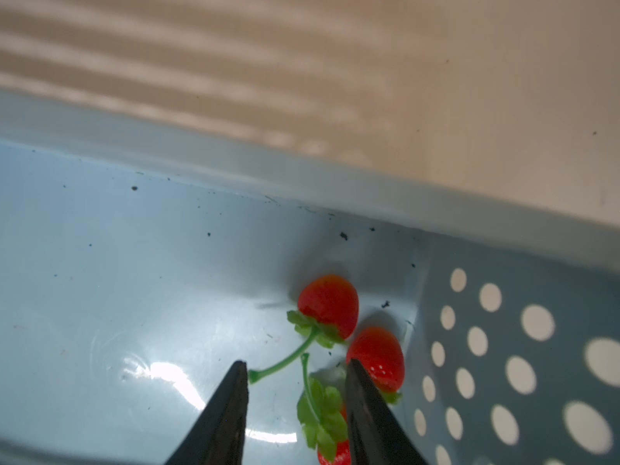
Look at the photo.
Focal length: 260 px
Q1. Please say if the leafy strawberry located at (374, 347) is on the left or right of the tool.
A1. right

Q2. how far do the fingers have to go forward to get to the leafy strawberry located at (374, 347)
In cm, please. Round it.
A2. roughly 2 centimetres

